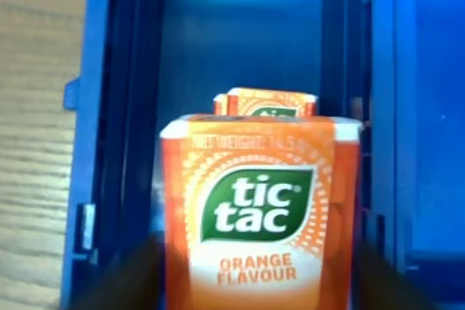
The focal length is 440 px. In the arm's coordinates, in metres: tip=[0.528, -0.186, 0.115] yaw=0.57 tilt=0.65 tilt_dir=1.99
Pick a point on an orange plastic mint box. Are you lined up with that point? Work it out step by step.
Orange plastic mint box: at (257, 234)
Going straight down, the gripper lands at: (249, 261)
Error right in the picture ≈ 0.001 m
Error up in the picture ≈ 0.007 m
Picture right, in the arm's axes = (cos(yaw), sin(yaw)) = (cos(0.57), sin(0.57)) = (0.842, 0.540)
Picture up, in the arm's axes = (-sin(yaw), cos(yaw)) = (-0.540, 0.842)
Move = error right × picture right + error up × picture up = 0.001 × (0.842, 0.540) + 0.007 × (-0.540, 0.842) = (-0.003, 0.006) m
Goal = tip + move = (0.528, -0.186) + (-0.003, 0.006) = (0.525, -0.180) m
Distance to move = √((-0.003)² + 0.006²) = 0.007 m
Lined up (within 0.02 m)? 0.007 < 0.02, so yes
